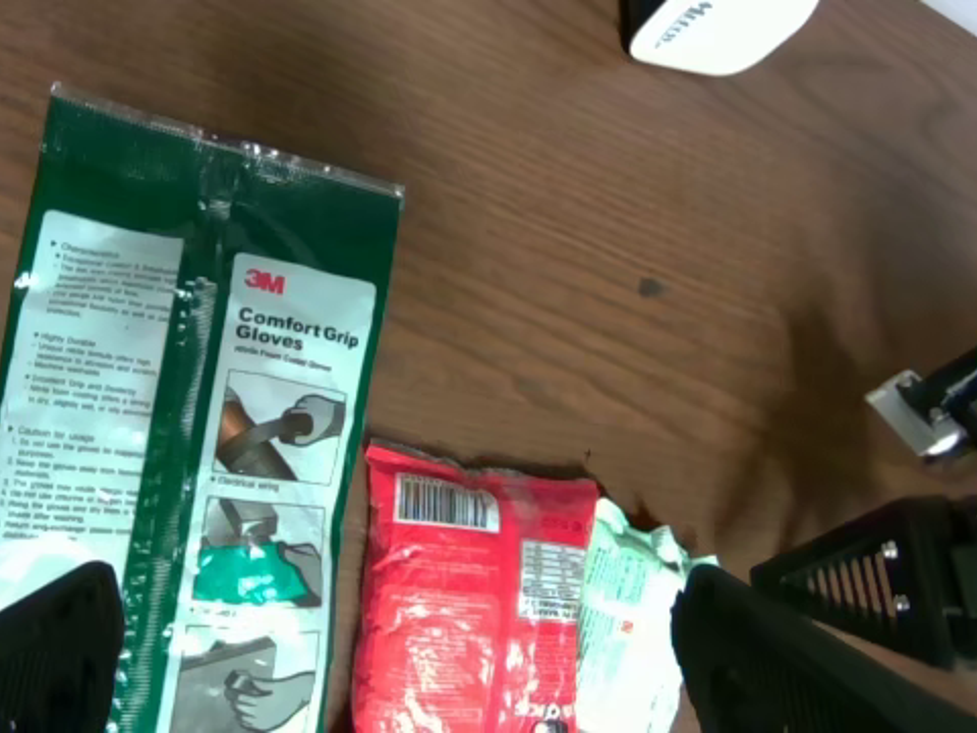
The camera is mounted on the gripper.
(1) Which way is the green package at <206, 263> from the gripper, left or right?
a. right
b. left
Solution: b
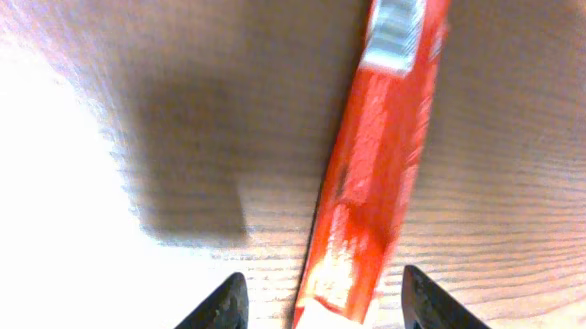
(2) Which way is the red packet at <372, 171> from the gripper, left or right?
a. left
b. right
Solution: b
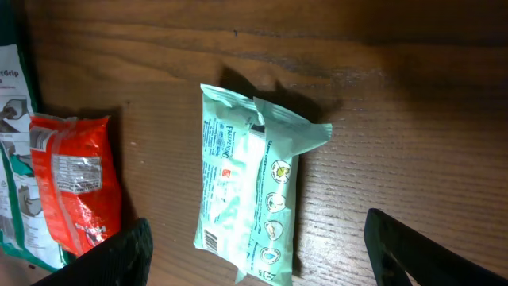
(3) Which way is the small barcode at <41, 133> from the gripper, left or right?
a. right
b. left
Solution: b
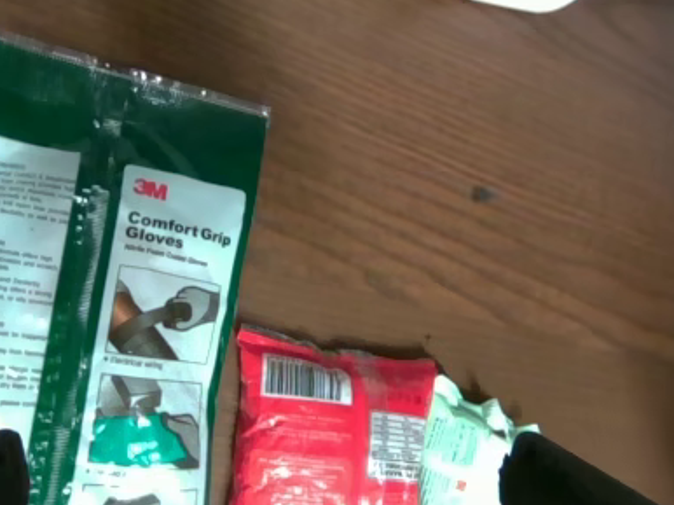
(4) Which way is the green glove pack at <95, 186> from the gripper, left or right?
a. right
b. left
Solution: b
